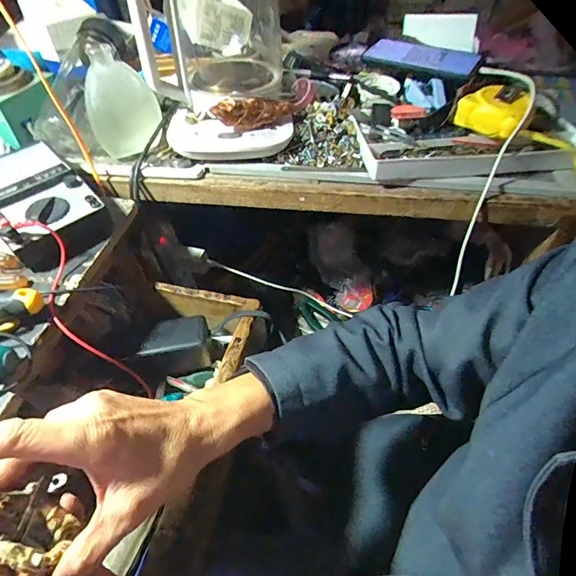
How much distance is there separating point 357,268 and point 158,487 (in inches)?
25.28

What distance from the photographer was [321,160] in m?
0.53

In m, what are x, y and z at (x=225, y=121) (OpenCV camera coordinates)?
(-0.080, -0.213, 0.521)

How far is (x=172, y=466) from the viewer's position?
275 mm

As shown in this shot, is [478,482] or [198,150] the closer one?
[478,482]

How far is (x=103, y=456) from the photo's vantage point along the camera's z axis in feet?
0.82

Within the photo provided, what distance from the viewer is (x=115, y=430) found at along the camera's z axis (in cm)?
25.6

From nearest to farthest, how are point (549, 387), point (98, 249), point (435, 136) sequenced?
1. point (549, 387)
2. point (98, 249)
3. point (435, 136)

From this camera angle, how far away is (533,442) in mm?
251

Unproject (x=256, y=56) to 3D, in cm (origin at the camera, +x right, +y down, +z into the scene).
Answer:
(-4.9, -36.3, 63.6)

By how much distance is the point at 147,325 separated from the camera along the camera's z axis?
1.885ft

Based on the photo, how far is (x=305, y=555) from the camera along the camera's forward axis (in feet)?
1.76

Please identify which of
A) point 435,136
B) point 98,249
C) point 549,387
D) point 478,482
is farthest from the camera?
point 435,136

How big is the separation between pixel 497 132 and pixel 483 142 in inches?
0.81

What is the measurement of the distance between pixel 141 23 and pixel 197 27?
6.95 inches

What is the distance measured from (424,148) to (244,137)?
0.750ft

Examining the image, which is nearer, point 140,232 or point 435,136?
point 435,136

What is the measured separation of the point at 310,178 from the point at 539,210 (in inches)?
10.76

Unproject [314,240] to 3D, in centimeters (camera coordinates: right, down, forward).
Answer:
(5.6, -9.9, 84.7)

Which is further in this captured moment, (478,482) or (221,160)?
(221,160)

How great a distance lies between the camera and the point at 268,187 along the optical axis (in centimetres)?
52.1

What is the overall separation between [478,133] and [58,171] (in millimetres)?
513

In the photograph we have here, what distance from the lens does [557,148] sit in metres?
0.49
